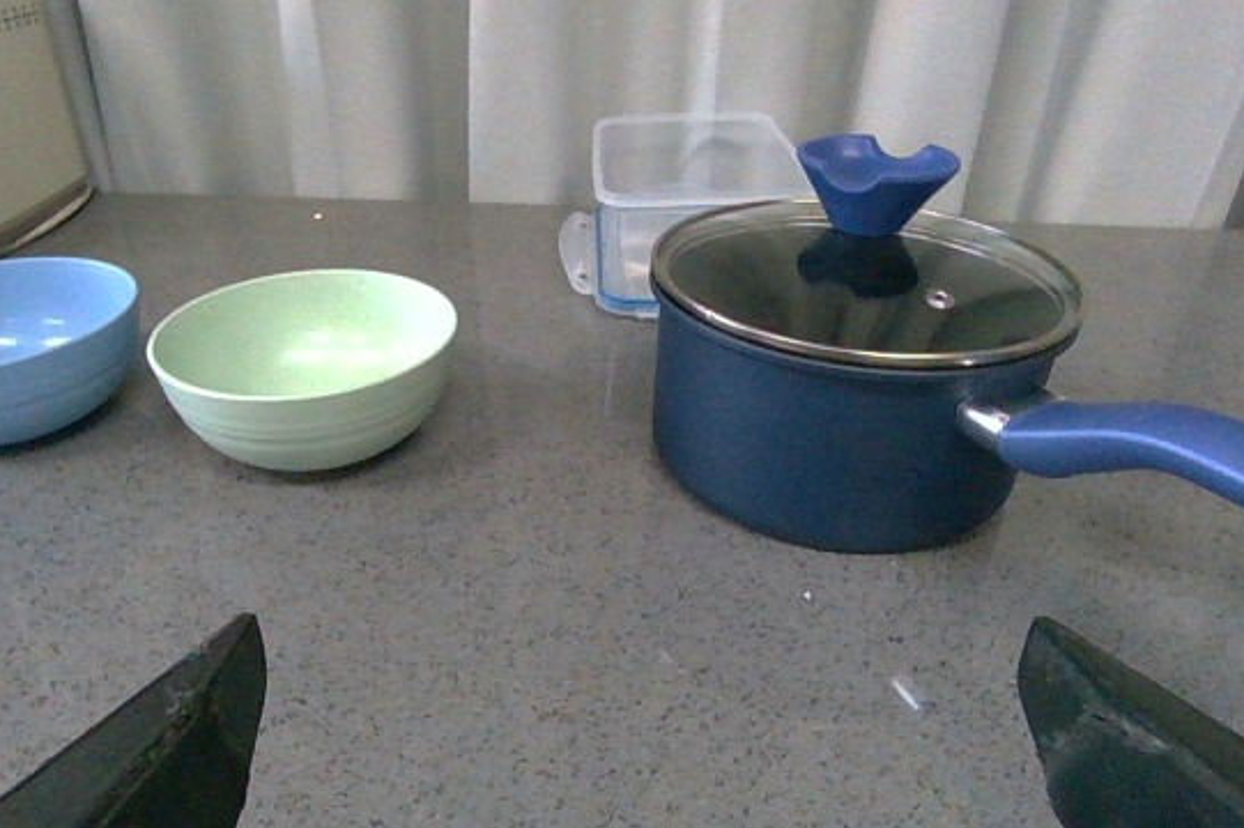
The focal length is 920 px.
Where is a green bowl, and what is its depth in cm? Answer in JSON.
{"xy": [311, 366], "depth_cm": 47.2}
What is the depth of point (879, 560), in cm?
35.9
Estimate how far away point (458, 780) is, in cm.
27.2
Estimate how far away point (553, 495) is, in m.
0.40
